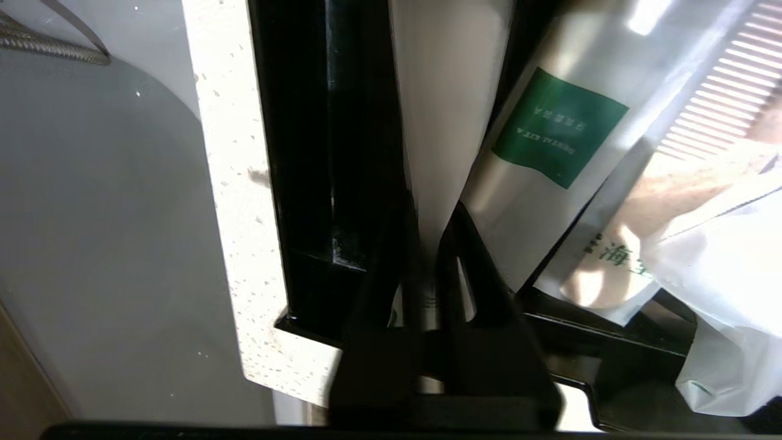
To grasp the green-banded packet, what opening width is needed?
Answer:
2.7 cm.
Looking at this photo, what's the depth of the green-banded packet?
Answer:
11.5 cm.
